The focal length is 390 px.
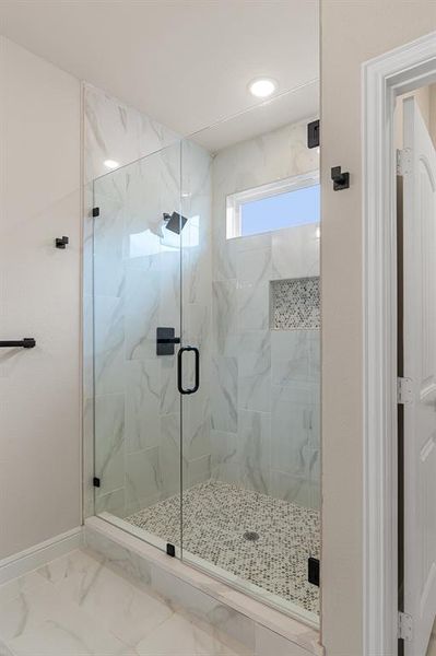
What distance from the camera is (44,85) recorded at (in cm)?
207

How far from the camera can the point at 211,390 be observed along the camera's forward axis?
277 centimetres

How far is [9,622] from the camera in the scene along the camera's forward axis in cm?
160

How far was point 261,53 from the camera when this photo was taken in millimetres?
2031

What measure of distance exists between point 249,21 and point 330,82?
88 cm

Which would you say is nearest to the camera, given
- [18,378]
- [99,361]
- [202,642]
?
[202,642]

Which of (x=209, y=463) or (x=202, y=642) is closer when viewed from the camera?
(x=202, y=642)

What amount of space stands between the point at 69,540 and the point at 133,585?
0.51 meters

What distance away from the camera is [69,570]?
1966 millimetres

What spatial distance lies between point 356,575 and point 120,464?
1.59 m

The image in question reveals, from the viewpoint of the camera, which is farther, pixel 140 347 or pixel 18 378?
pixel 140 347

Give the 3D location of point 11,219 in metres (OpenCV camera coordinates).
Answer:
(-1.03, -0.54, 1.94)

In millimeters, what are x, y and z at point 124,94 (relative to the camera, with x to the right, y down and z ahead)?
(-574, -1426, 2383)

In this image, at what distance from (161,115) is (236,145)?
556mm

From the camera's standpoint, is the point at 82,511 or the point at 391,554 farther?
the point at 82,511

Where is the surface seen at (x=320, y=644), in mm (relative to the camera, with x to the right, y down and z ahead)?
(345, 1064, 1312)

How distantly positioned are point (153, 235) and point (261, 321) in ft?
2.99

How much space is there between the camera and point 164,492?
8.18ft

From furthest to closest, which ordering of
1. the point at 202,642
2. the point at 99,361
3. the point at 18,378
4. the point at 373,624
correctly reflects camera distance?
the point at 99,361 → the point at 18,378 → the point at 202,642 → the point at 373,624

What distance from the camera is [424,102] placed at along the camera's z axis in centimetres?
195

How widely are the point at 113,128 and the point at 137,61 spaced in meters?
0.42

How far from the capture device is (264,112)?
2.46 m

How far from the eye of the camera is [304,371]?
8.00 ft
